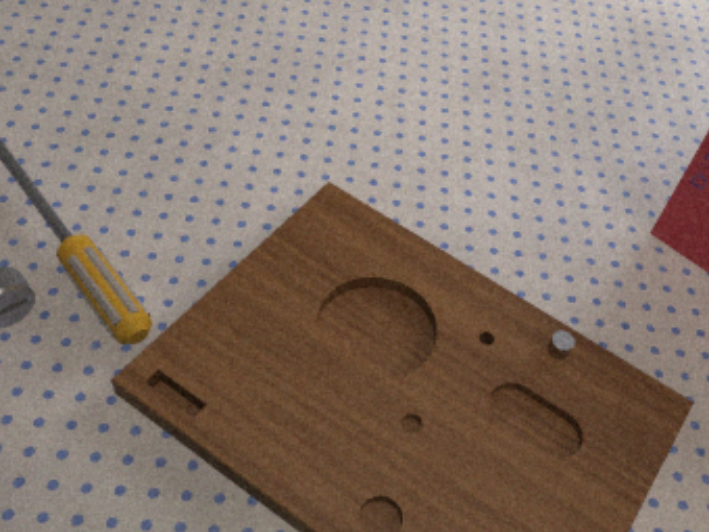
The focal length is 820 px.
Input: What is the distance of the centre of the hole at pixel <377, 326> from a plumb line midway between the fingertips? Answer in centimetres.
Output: 11 centimeters
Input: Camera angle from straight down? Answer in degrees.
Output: 38°
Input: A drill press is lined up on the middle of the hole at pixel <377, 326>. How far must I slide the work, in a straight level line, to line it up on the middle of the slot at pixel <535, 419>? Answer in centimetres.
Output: 6 centimeters
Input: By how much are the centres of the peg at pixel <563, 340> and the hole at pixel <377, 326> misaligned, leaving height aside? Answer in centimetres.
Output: 6 centimeters
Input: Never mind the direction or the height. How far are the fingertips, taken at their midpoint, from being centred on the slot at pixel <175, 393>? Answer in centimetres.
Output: 10 centimeters
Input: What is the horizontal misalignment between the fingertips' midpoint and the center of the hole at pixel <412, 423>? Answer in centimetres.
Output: 8 centimeters
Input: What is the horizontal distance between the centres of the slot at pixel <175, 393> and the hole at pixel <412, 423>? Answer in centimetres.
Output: 7 centimeters
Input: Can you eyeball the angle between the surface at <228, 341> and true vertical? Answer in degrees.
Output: 90°
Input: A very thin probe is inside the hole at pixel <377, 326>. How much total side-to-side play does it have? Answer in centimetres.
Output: 4 centimeters
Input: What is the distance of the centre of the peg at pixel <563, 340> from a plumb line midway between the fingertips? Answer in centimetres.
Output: 13 centimeters
